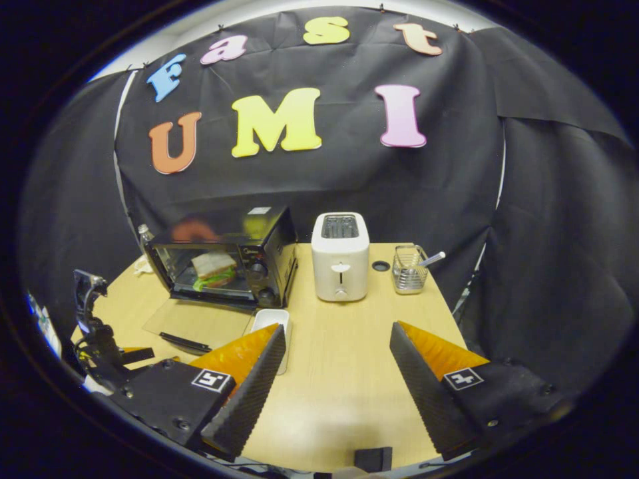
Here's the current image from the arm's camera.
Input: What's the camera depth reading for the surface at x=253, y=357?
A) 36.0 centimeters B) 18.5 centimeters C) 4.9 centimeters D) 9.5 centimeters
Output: D
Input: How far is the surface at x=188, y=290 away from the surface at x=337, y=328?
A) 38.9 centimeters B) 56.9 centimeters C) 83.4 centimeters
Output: A
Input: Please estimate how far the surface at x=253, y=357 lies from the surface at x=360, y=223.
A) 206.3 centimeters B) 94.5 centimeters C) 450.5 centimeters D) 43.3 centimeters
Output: D
